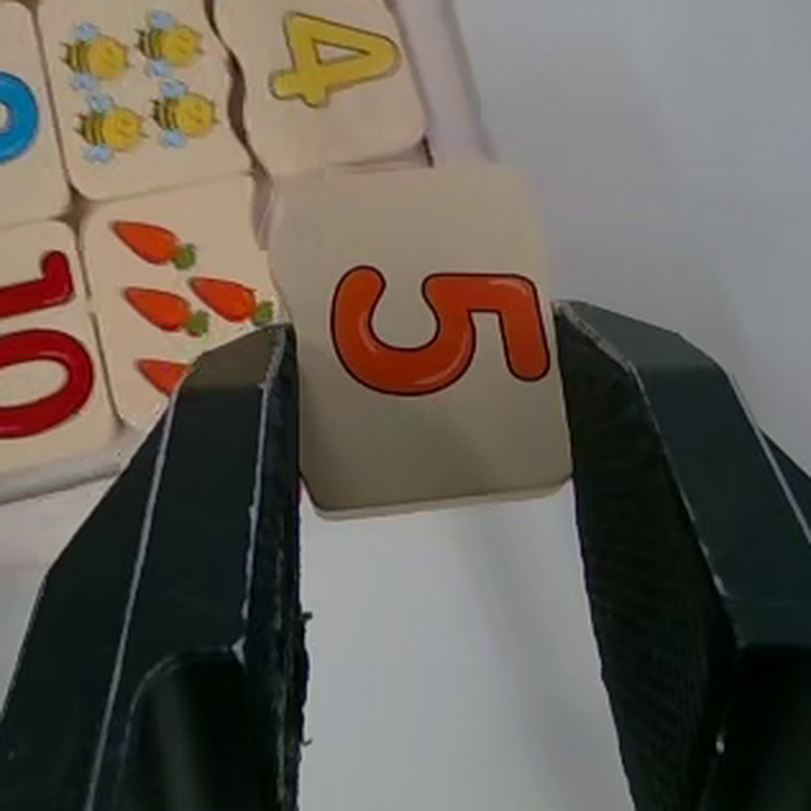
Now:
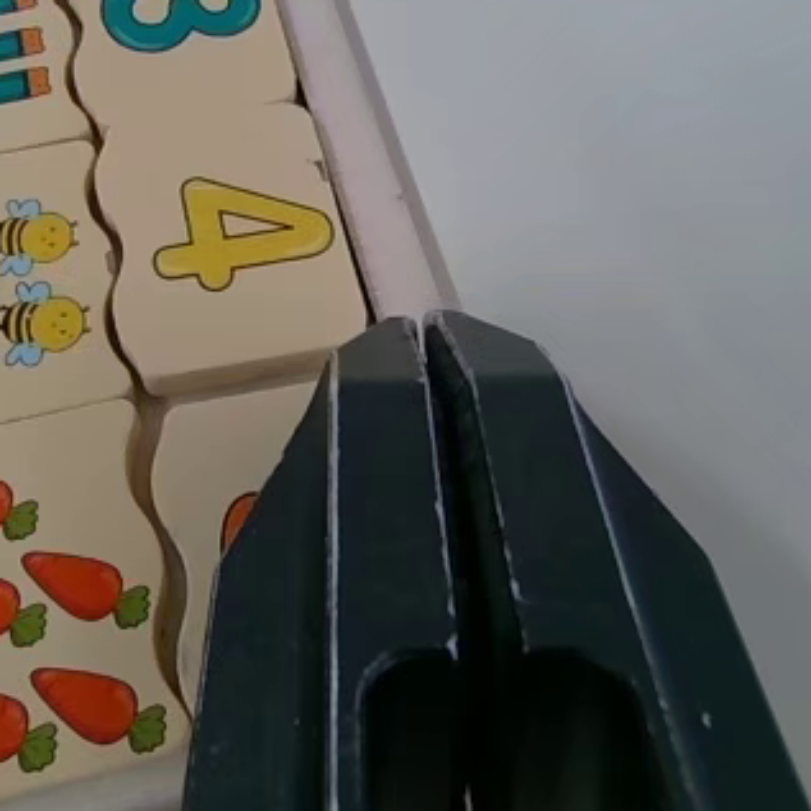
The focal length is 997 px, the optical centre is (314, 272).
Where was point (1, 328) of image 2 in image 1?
[154, 118]
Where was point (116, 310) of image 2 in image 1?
[244, 118]
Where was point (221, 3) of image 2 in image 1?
out of view
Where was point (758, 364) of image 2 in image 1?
[678, 155]
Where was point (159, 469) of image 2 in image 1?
[273, 224]
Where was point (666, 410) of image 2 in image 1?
[610, 186]
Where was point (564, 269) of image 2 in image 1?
[552, 77]
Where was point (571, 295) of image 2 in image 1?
[556, 97]
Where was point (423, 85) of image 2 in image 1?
out of view
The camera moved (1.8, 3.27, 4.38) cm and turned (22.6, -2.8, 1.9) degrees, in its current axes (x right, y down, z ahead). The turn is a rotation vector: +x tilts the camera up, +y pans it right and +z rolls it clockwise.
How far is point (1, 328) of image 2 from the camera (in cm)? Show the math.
Same point in image 1: (154, 118)
Lens distortion: small
Without the rotation = (154, 118) rotated by (-22.6, 2.8, -1.9) degrees = (203, 522)
Disparity in x = 203 - 1 = 202 px
Pixels from centre = 203 - 314 = -111 px
Depth = (focal length × move right - pixels from centre × move ahead) / disparity = (997 × 1.8 - (-111) × 4.38) / 202 = (1794.6 - (-486.18)) / 202 = 2280.78 / 202 = 11.3 cm
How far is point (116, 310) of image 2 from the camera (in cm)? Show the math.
Same point in image 1: (244, 118)
Lens distortion: small
Without the rotation = (244, 118) rotated by (-22.6, 2.8, -1.9) degrees = (294, 519)
Disparity in y = 519 - 310 = 209 px
Pixels from centre = 519 - 272 = 247 px
Depth = (focal length × move down - pixels from centre × move ahead) / disparity = (997 × 3.27 - 247 × 4.38) / 209 = (3260.19 - 1081.86) / 209 = 2178.33 / 209 = 10.4 cm
